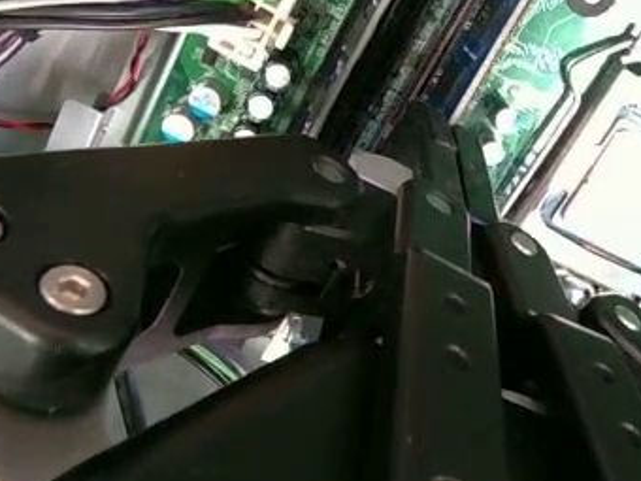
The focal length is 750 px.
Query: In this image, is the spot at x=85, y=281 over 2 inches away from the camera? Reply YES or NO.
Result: YES.
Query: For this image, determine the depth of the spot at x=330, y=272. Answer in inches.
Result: About 4.6 inches.
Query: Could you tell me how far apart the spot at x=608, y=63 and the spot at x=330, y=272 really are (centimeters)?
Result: About 10.4 centimeters.
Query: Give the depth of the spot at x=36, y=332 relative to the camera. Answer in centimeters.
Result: About 7.2 centimeters.
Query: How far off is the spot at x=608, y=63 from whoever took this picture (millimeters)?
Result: About 177 millimeters.
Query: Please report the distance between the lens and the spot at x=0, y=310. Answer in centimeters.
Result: About 7.2 centimeters.
